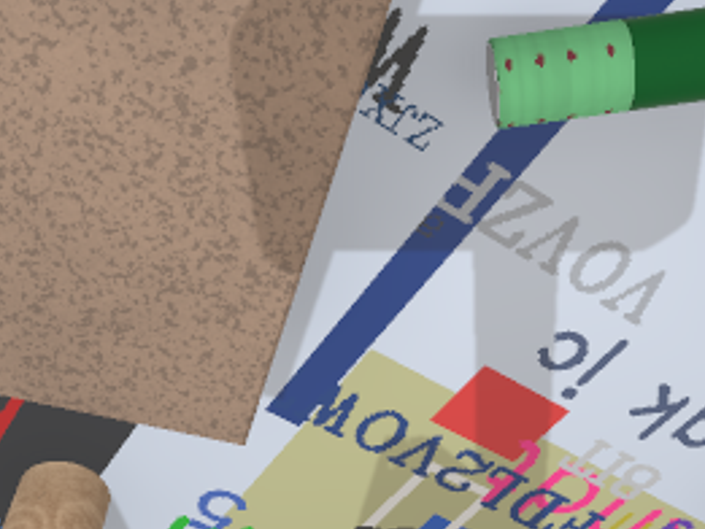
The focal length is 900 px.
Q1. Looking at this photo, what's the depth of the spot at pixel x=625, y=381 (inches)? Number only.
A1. 7.5

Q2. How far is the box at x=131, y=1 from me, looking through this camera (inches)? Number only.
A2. 4.4

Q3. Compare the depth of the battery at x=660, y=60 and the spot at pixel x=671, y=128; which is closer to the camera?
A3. battery at x=660, y=60

